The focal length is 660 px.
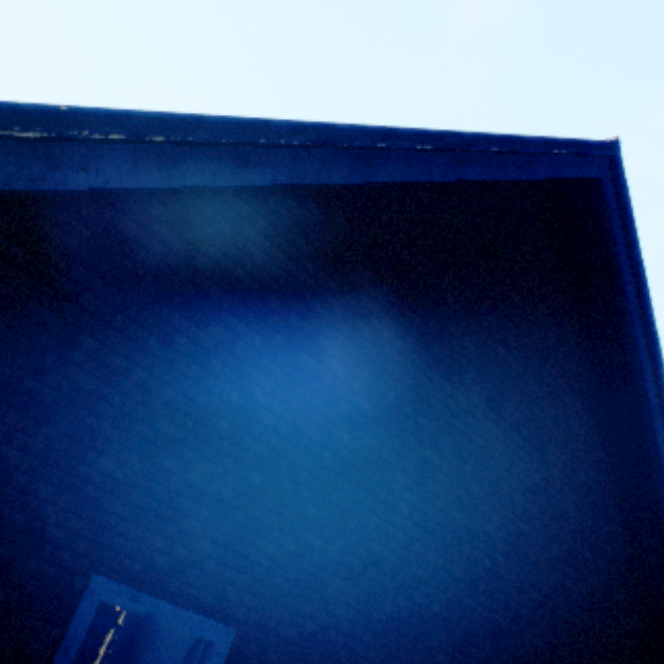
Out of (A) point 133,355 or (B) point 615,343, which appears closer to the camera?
(A) point 133,355

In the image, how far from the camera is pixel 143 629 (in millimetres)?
14557

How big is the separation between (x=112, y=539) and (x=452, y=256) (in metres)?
3.59

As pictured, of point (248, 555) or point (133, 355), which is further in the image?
point (248, 555)

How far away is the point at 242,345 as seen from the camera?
401 centimetres

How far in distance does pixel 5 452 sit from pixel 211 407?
120 cm

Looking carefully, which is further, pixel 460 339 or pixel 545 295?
pixel 545 295

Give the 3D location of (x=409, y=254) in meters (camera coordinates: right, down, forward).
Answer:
(0.59, -0.62, 5.26)

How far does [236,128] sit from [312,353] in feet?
5.63

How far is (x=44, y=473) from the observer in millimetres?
3099

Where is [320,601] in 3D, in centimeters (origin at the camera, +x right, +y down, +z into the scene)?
(-9, 174, 445)

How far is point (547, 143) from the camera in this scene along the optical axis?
223 inches

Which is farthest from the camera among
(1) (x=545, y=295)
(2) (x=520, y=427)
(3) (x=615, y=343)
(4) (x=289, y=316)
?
(3) (x=615, y=343)

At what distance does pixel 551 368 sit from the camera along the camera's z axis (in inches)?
270

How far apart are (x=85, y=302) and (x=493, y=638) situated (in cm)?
460

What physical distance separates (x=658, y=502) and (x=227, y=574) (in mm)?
5696

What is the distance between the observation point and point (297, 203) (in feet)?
14.4

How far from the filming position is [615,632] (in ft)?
25.1

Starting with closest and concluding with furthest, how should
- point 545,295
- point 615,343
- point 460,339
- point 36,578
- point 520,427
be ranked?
point 36,578
point 460,339
point 520,427
point 545,295
point 615,343

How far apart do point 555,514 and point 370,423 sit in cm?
291

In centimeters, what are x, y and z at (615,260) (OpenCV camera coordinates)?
(277, -73, 687)

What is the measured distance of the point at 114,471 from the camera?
3373 mm

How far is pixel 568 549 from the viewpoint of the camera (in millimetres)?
6959
